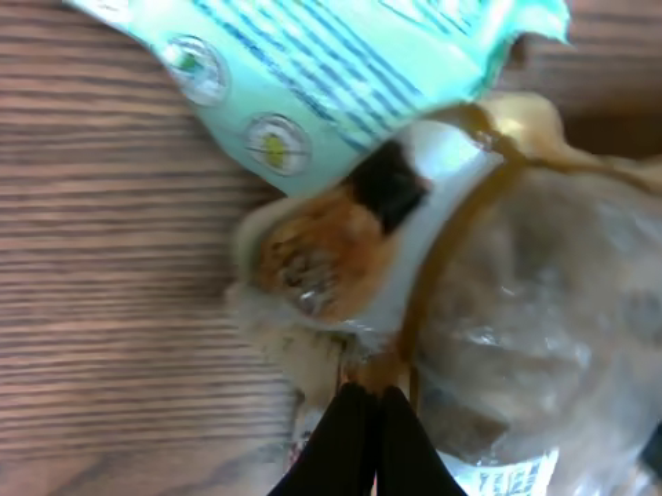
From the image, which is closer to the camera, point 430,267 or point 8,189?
point 430,267

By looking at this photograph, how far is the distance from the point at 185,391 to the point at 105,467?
3.4 centimetres

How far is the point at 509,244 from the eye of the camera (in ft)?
0.33

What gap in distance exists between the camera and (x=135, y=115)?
11.3 cm

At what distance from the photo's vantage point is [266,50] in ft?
0.27

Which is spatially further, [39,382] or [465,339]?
[39,382]

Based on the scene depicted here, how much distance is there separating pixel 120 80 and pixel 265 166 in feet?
0.16

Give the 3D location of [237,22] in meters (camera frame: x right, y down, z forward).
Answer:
(-0.016, -0.039, 0.079)

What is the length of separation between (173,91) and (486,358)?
0.10 m

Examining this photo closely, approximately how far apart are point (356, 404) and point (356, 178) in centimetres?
4.3

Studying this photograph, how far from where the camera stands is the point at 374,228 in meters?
0.09

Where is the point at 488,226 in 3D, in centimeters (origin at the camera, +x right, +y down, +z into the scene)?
(3.6, -0.5, 10.0)

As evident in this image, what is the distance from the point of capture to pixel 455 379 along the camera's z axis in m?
0.10

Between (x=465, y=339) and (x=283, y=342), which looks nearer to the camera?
(x=465, y=339)

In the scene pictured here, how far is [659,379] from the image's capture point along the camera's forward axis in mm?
113

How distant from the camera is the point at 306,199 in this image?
9.4 centimetres

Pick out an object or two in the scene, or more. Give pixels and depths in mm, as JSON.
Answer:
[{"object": "green-and-white printed wrapper", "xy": [342, 69], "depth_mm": 82}]

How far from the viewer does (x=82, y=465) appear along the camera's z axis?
134mm
